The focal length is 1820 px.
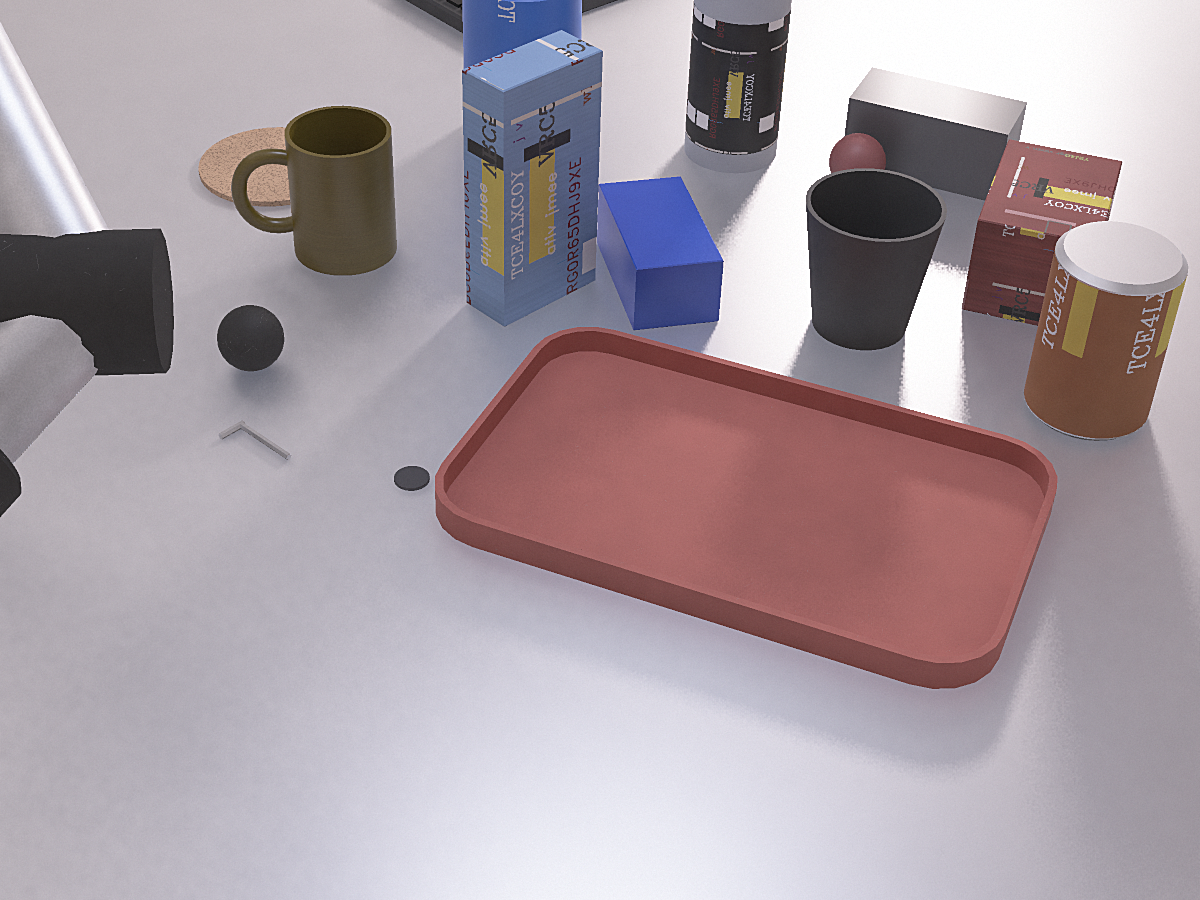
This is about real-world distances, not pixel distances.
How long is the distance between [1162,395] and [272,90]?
692 mm

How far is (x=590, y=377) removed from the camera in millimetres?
1097

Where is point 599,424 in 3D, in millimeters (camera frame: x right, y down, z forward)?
(0, -15, 1061)

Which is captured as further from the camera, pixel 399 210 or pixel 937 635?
pixel 399 210

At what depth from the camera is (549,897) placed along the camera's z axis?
0.801 m

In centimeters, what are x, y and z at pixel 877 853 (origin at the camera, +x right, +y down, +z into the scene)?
(12.6, 18.3, 82.5)

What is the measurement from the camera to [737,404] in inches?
42.54

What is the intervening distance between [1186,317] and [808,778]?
0.484m

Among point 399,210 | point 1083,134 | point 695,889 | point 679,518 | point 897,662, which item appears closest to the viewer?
point 695,889

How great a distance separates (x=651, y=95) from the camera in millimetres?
1387

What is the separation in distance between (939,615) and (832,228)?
25.8 centimetres

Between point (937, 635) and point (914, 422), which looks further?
point (914, 422)

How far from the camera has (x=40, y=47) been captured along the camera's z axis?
4.654ft

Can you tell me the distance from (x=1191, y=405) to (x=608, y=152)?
17.91 inches

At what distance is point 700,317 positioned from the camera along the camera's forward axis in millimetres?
1147

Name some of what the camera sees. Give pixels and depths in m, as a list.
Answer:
- coin (411, 478): 1.020 m
- box (1032, 224): 1.126 m

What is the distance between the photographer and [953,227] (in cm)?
125.0

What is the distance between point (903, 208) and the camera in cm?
113.6
